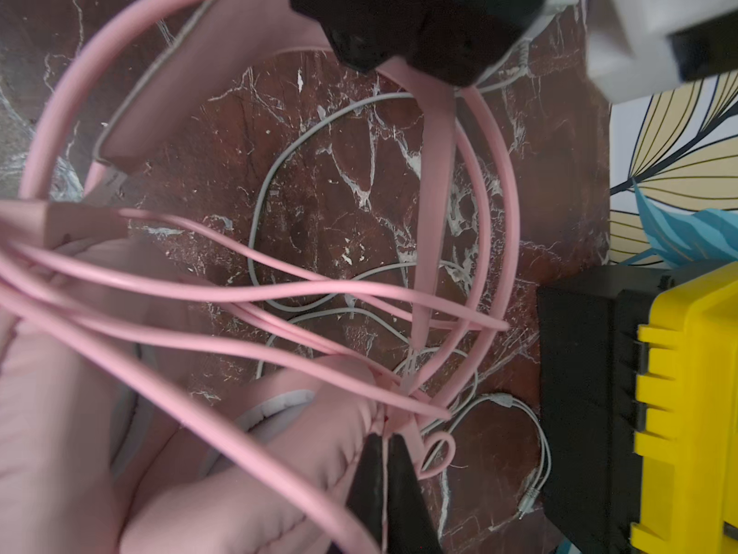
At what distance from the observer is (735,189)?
1.094 feet

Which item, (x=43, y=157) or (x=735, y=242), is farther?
(x=735, y=242)

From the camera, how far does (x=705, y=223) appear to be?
14.30 inches

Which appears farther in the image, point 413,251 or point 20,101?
point 413,251

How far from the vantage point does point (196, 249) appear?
245 millimetres

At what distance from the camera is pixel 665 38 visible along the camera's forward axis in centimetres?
7.8

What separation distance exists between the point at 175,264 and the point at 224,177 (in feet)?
0.236

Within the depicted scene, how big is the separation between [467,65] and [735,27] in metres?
0.069

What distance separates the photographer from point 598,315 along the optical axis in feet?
1.026

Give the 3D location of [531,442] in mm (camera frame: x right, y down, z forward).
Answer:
(226, 215, 427)

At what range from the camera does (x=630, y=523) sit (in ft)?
1.010

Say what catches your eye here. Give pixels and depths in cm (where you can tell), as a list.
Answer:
- yellow toolbox (705, 407): 24.7 cm
- pink cable (216, 292)

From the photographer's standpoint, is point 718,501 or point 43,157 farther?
point 718,501

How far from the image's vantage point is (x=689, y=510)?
10.61 inches

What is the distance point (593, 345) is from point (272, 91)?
38.5 cm

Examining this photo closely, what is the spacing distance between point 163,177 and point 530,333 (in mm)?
417

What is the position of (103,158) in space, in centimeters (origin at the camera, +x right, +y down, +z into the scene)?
(-9.3, -3.9, 11.3)

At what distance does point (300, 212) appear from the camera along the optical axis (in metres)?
0.269
